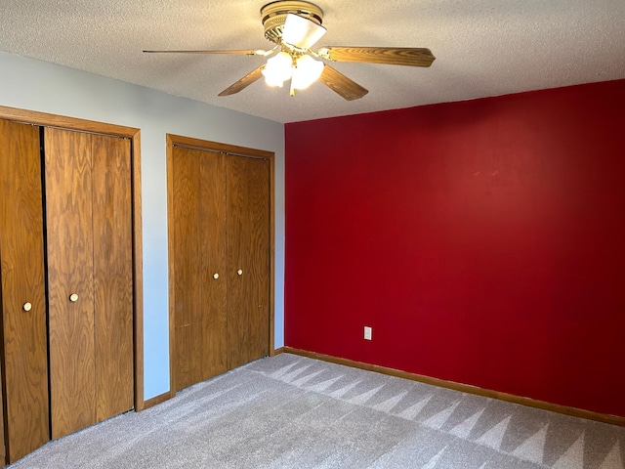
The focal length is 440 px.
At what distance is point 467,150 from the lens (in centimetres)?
341

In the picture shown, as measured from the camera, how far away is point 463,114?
134 inches

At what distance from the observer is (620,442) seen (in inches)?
107

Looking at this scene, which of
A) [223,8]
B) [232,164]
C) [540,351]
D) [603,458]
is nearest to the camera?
[223,8]

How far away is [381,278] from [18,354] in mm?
2681

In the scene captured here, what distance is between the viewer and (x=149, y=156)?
10.2ft

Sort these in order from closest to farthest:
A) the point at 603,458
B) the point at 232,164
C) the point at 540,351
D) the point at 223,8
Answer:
1. the point at 223,8
2. the point at 603,458
3. the point at 540,351
4. the point at 232,164

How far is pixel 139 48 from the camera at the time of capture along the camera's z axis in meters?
2.31

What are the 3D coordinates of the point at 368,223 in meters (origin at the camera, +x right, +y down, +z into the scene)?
(0.50, -0.10, 3.90)

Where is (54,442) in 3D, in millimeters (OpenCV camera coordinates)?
(-1583, 1272, 2668)

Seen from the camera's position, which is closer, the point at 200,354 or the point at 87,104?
the point at 87,104

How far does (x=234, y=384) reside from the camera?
3.59 m

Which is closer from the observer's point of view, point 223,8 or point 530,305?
point 223,8

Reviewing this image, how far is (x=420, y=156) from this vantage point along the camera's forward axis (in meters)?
3.62

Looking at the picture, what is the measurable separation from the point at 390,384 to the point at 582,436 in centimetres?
137

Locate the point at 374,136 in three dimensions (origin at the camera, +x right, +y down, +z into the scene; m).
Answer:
(0.54, -0.86, 3.82)

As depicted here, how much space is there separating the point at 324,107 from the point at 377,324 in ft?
6.39

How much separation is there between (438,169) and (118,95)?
8.00ft

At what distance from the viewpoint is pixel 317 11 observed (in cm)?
180

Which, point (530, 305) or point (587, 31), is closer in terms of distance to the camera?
point (587, 31)

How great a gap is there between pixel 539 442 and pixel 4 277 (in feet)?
10.8

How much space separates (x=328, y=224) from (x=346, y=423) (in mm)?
1815

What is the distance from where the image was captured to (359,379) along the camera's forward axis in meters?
3.73
